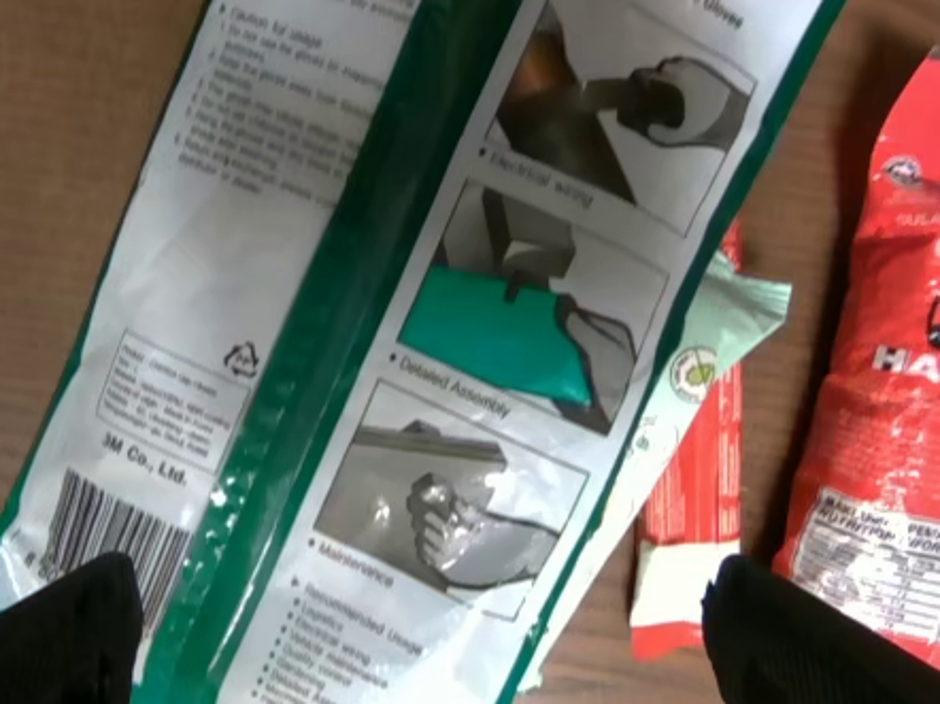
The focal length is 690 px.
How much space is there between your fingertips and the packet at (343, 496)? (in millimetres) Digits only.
63

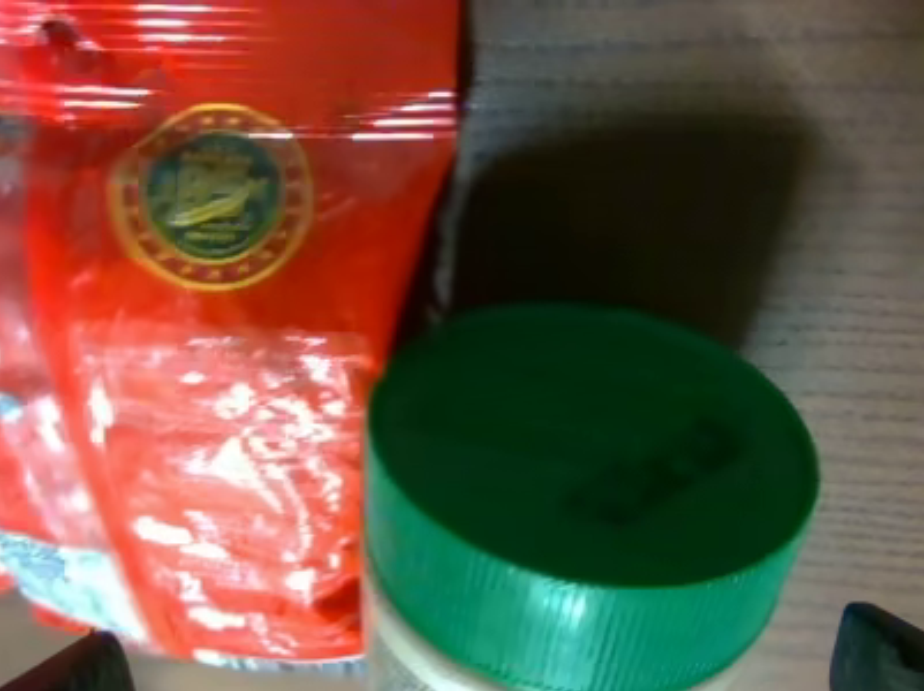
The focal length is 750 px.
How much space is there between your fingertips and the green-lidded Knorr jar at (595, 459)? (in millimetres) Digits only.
35

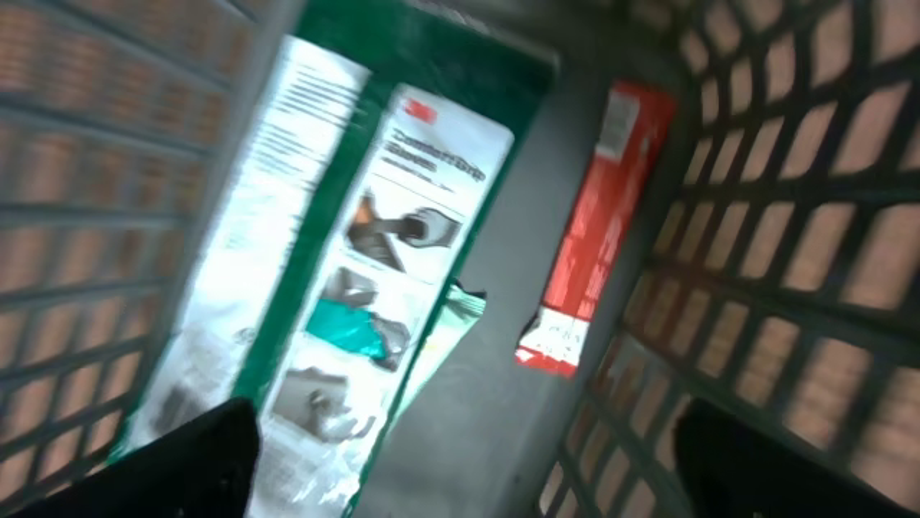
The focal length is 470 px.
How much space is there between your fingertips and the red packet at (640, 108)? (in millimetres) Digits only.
200

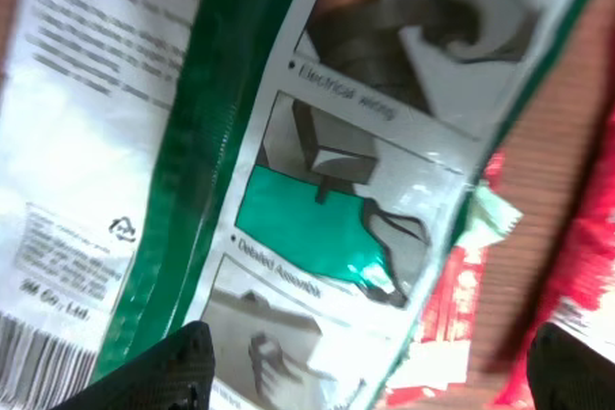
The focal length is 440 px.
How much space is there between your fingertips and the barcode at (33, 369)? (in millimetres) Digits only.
114

